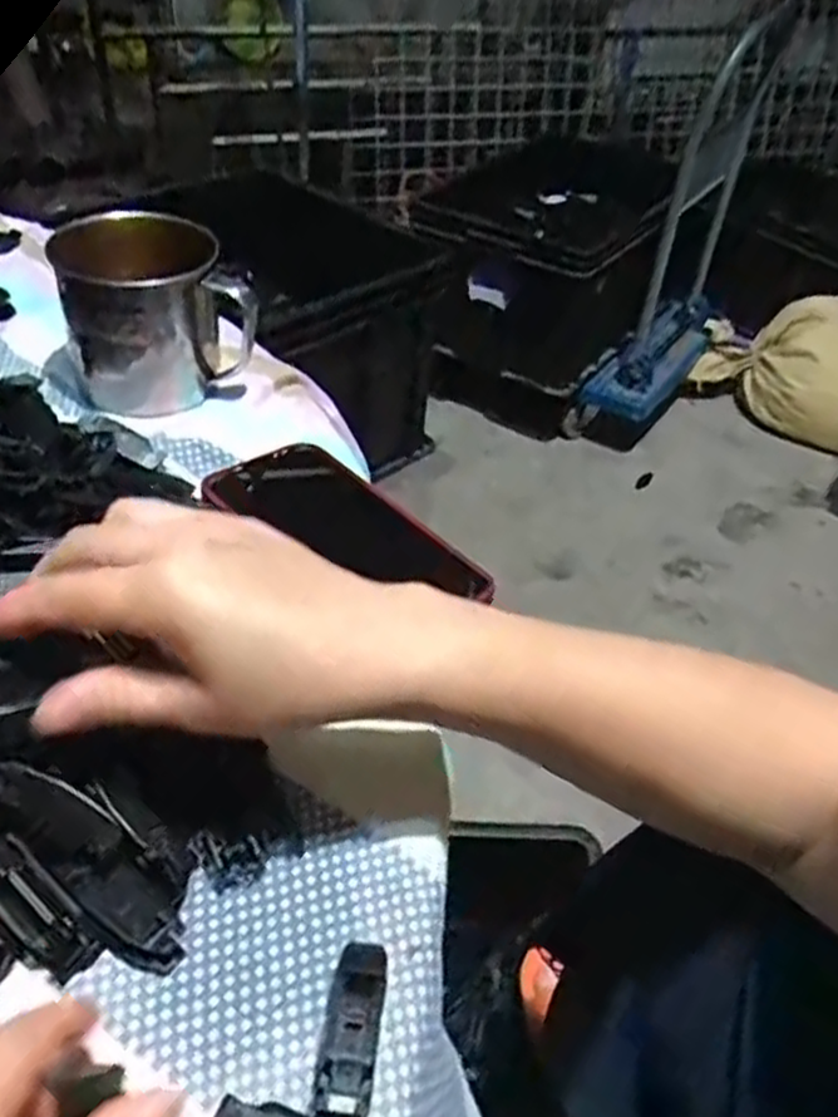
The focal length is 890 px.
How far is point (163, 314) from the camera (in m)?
0.486
